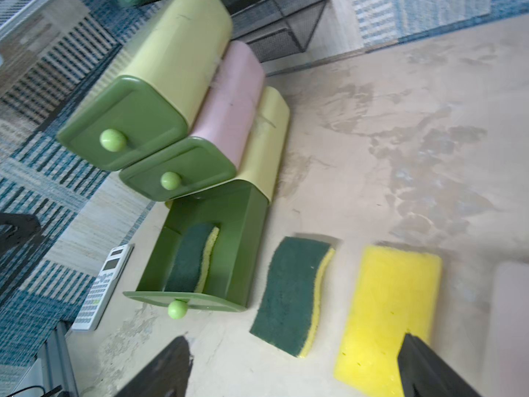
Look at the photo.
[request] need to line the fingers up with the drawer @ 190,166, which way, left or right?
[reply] left
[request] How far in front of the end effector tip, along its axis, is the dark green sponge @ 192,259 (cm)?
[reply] 25 centimetres
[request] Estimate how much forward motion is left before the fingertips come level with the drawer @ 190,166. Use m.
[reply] 0.25 metres
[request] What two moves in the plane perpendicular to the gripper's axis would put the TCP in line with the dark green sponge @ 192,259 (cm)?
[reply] left 16 centimetres and down 14 centimetres
